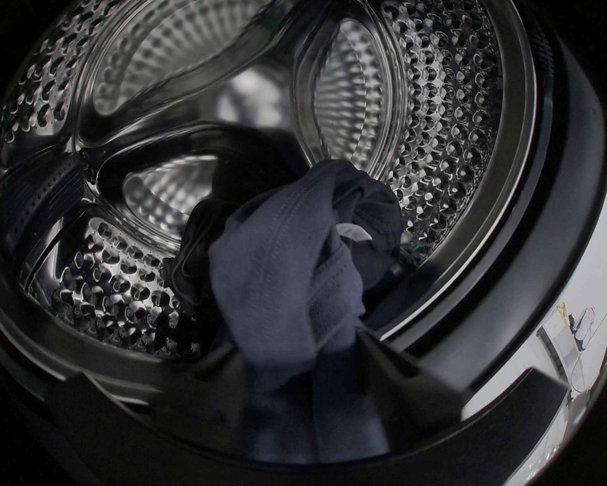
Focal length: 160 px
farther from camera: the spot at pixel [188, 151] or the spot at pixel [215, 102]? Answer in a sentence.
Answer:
The spot at pixel [188, 151] is further.
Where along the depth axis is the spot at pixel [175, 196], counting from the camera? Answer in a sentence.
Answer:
The spot at pixel [175, 196] sits about 18.7 cm away.
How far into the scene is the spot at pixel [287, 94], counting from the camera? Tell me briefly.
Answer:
Close to 13.9 cm.
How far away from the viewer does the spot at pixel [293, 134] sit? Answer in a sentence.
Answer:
I'd say 17.4 cm.
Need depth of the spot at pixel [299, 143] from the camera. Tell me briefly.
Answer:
Estimated at 18.3 cm.
